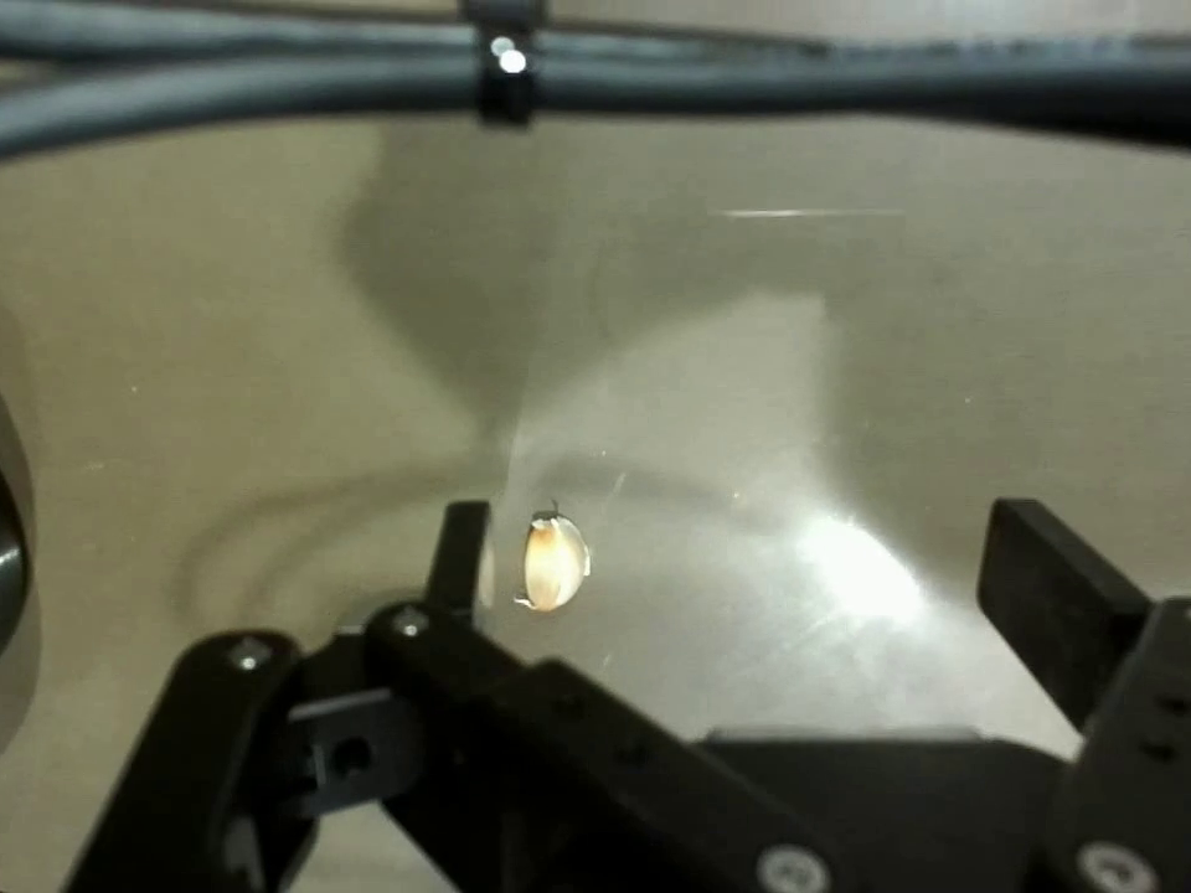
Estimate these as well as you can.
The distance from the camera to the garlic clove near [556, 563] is 29 cm.
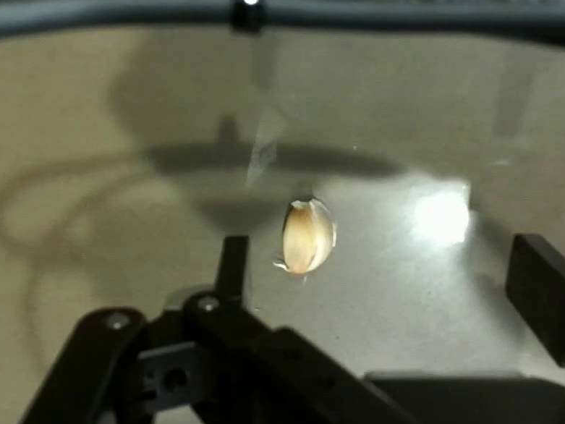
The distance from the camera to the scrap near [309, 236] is 21 cm.
